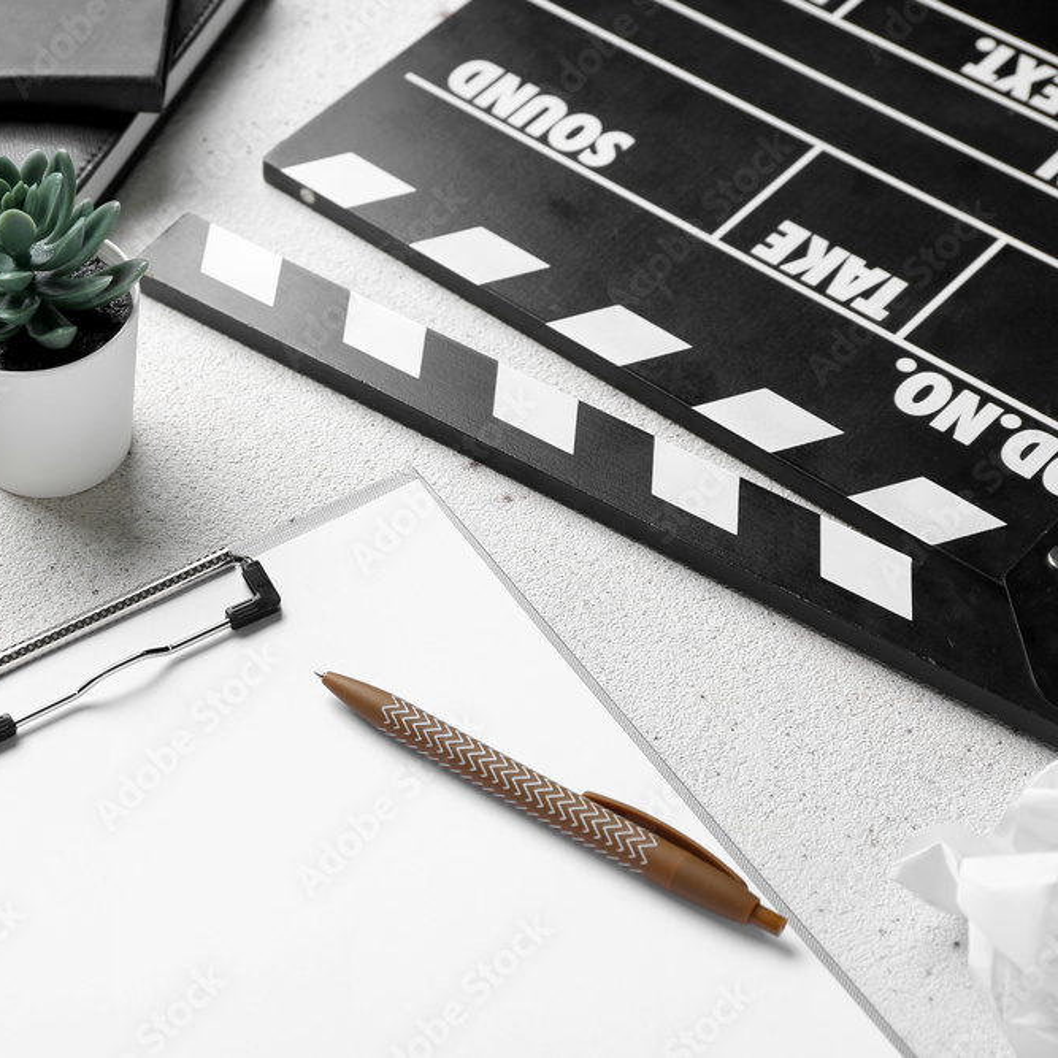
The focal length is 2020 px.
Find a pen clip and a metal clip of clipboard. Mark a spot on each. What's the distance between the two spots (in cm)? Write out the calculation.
Pen clip: at (660, 830), depth ≈ 50.8 cm
Metal clip of clipboard: at (95, 621), depth ≈ 54.7 cm
Offset across the image ≈ 15.4 cm
Depth offset = 54.7 - 50.8 = 3.9 cm
Distance = sqrt(offset across the image^2 + depth offset^2) = sqrt(15.4^2 + 3.9^2) = 15.9 cm
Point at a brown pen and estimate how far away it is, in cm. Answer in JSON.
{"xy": [568, 809], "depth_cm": 50.9}
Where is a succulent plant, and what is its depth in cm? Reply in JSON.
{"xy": [24, 249], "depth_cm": 52.4}
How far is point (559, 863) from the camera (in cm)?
50.9
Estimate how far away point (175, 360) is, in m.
0.620
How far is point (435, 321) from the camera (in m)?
0.628
